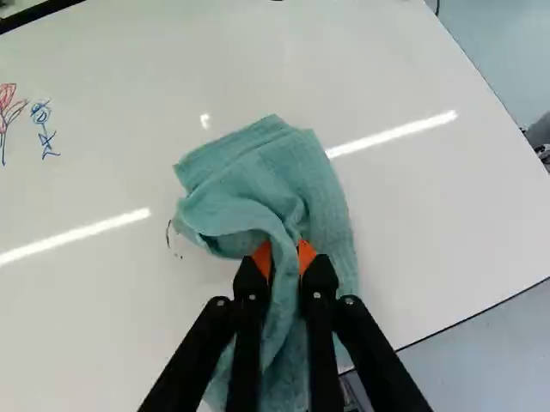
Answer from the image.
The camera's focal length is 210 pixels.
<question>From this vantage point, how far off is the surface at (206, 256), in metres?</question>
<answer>0.211</answer>
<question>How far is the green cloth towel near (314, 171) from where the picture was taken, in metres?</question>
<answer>0.171</answer>
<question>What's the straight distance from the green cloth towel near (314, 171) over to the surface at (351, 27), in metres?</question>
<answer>0.259</answer>
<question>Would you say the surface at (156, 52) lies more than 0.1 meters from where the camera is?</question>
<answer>Yes</answer>
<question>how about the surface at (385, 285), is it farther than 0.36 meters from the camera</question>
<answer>No</answer>
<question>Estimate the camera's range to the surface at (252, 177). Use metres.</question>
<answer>0.165</answer>
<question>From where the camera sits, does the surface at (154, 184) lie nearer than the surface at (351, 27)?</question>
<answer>Yes</answer>
